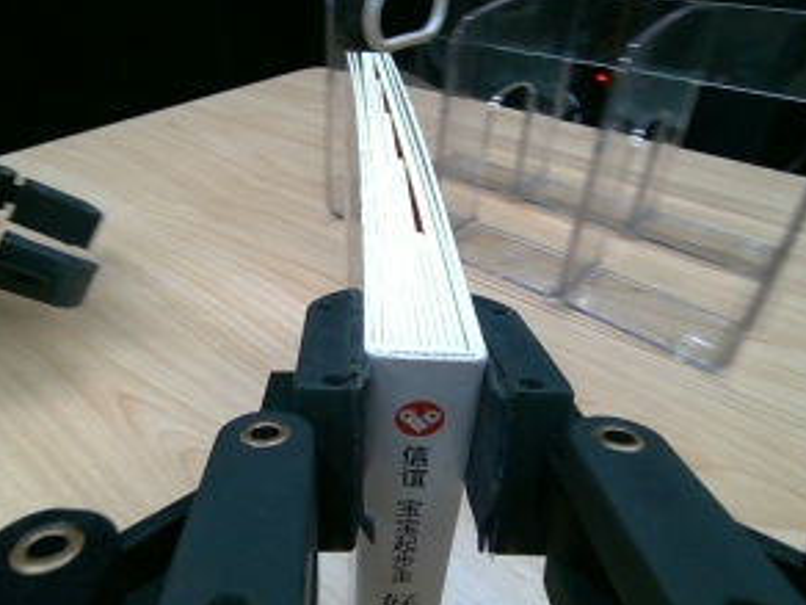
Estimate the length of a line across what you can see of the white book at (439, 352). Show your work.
True size ≈ 1.6 cm
Opposite edges: (368, 353), (484, 352)
Size in pixels = √((484 - 368)² + (353 - 352)²) = 116 px
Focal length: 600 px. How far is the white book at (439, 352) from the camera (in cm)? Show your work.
Distance = focal length × true size / size in pixels = 600 × 1.6 / 116 = 8.3 cm
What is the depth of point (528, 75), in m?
0.353
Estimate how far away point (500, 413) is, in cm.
7.7
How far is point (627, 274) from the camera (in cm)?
33.1
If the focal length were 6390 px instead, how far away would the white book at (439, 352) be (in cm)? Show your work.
Distance = focal length × true size / size in pixels = 6390 × 1.6 / 116 = 88.1 cm
